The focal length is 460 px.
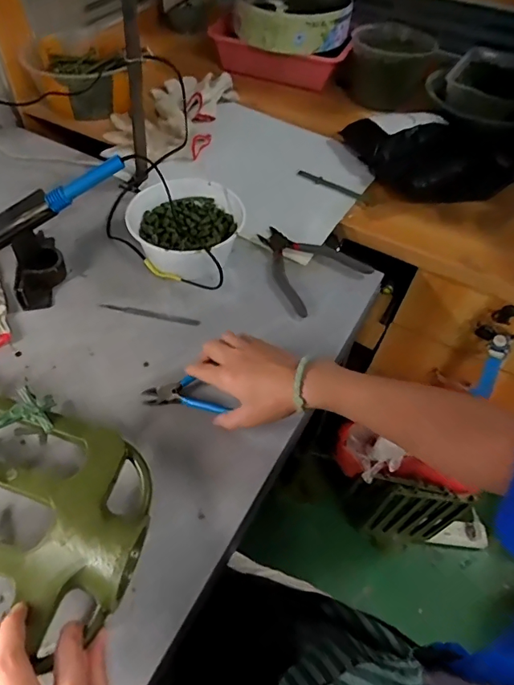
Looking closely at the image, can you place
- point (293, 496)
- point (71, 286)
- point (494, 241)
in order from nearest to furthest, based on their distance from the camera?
point (71, 286), point (494, 241), point (293, 496)

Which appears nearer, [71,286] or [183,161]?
[71,286]

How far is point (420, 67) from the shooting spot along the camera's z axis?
3.248 ft

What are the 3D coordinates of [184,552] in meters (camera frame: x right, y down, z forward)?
(-0.072, 0.207, 0.452)

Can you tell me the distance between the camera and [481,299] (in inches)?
29.02

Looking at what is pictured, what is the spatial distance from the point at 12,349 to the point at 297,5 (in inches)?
42.72

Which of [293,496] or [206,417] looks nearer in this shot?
[206,417]

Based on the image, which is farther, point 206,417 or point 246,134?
point 246,134

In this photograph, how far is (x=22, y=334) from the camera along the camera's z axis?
585mm

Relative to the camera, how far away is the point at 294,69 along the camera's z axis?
3.345 feet

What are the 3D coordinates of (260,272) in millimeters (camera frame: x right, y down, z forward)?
(5, -106, 693)

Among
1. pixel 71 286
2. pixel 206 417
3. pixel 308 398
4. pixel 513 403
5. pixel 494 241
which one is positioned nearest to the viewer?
pixel 308 398

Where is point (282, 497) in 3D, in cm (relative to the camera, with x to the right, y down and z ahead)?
(6.3, 39.8, 119.0)

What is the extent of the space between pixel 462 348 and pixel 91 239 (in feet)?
2.17

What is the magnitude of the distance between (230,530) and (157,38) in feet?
4.03

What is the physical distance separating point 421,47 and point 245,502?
1.02 m

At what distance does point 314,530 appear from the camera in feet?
3.88

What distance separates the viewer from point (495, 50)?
103.3cm

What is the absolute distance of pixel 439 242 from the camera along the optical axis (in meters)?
0.75

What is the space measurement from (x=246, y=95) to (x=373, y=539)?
1.09 meters

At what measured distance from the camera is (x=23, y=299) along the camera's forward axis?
0.59m

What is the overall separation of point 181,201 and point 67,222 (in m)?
0.20

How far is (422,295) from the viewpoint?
0.80 meters
